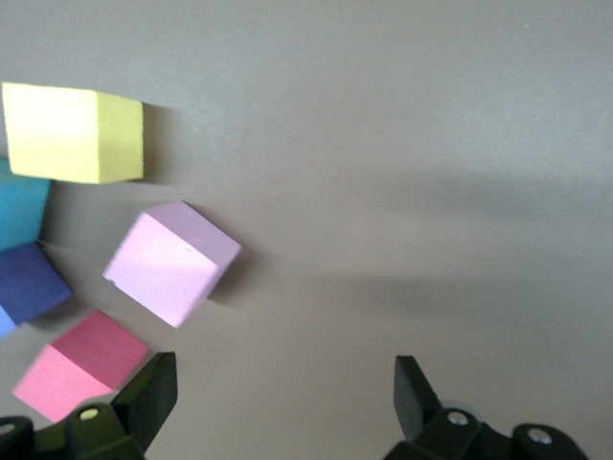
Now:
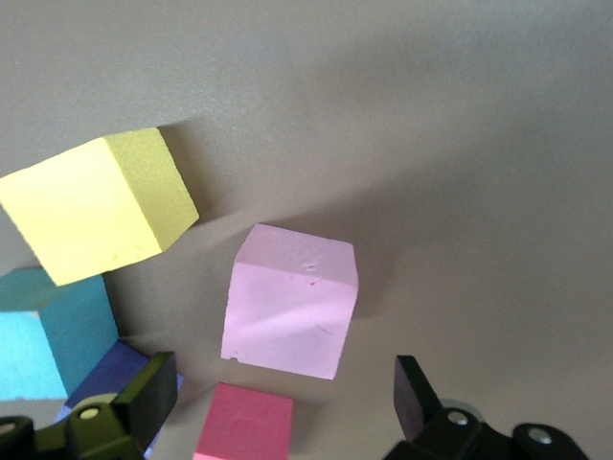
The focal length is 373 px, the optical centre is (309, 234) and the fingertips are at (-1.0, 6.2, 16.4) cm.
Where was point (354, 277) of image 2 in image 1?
[223, 263]
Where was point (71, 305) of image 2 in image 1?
[13, 193]
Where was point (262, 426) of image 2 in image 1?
[112, 353]
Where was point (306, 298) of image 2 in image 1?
[180, 258]
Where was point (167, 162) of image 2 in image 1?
[136, 129]
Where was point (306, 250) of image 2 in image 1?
[201, 231]
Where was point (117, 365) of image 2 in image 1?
[24, 261]
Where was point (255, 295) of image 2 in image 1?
[146, 241]
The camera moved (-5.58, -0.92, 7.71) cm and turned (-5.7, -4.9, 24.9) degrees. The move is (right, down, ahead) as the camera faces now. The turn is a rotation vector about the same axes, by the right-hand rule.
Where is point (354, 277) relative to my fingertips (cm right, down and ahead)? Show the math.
Same point in image 1: (223, 263)
Lens distortion: small
Without the rotation = (223, 263) rotated by (5.7, 4.9, -24.9) degrees = (267, 253)
Shift in x = 267 - 354 = -87 px
Pixels from centre = 267 - 309 = -42 px
Depth = (focal length · move right - pixels from centre · move ahead) / shift = (373 · (-5.58) - (-42) · 7.71) / (-87) = (-2081.34 - (-323.82)) / (-87) = -1757.52 / (-87) = 20.2 cm
Right of the camera = (x - centre x) · depth / focal length = (354 - 309) · 20.2 / 373 = 2.4 cm
Down from the camera = (y - centre y) · depth / focal length = (277 - 234) · 20.2 / 373 = 2.3 cm
From the fingertips = (right, down, depth) - fingertips = (2.4, 2.3, 20.2) - (-1.0, 6.2, 16.4) = (3.4, -3.9, 3.8) cm
Between the fingers? no
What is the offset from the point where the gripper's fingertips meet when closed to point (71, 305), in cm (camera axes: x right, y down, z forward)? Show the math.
Same point in image 1: (13, 193)
Lens distortion: small
Without the rotation = (13, 193) rotated by (5.7, 4.9, -24.9) degrees = (63, 275)
Shift in y = 275 - 305 = -30 px
Pixels from centre = 275 - 234 = 41 px
Depth = (focal length · move down - pixels from centre · move ahead) / shift = (373 · (-0.92) - 41 · 7.71) / (-30) = (-343.16 - 316.11) / (-30) = -659.27 / (-30) = 22.0 cm
Right of the camera ≈ -14.2 cm
Down from the camera ≈ 4.2 cm
From the fingertips = (right, down, depth) - fingertips = (-14.2, 4.2, 22.0) - (-1.0, 6.2, 16.4) = (-13.2, -2.0, 5.6) cm
Between the fingers? no
